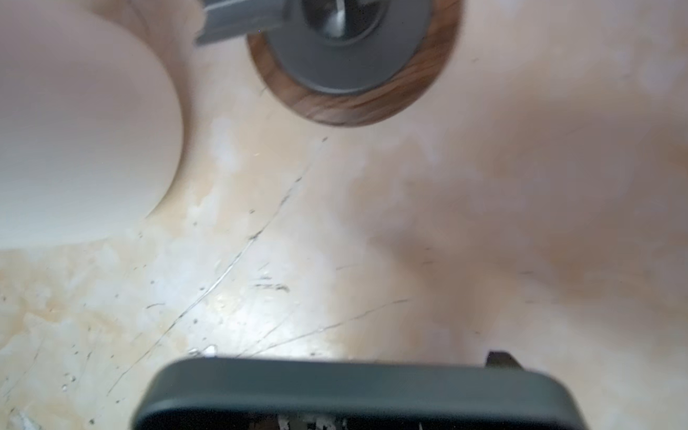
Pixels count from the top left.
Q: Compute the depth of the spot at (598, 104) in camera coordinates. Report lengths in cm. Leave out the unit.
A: 13
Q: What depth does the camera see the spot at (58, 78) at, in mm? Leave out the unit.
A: 107
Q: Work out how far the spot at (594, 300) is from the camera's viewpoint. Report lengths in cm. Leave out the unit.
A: 14
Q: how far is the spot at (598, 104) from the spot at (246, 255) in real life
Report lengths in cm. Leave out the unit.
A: 16
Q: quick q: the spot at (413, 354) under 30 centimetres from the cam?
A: Yes
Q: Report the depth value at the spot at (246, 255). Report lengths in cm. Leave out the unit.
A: 17
